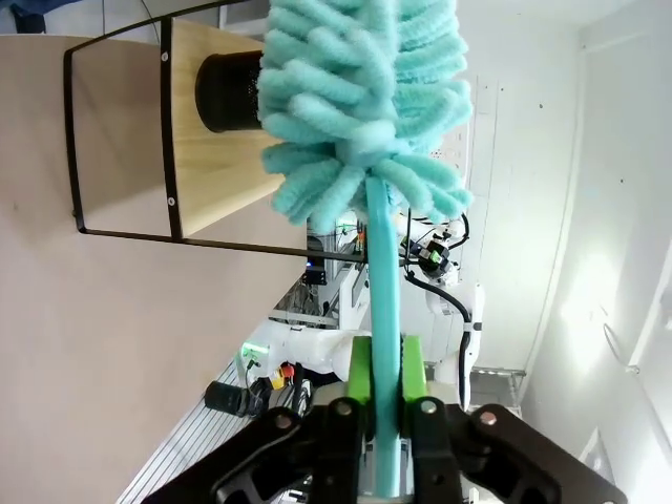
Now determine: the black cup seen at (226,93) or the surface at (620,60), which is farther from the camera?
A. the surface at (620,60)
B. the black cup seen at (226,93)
A
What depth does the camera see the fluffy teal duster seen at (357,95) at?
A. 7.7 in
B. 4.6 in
B
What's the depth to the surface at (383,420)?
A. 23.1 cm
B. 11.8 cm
B
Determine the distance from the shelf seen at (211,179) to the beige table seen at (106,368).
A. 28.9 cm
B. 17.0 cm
A
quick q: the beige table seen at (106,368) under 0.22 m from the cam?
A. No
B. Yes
A
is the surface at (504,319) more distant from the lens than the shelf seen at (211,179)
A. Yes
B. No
A
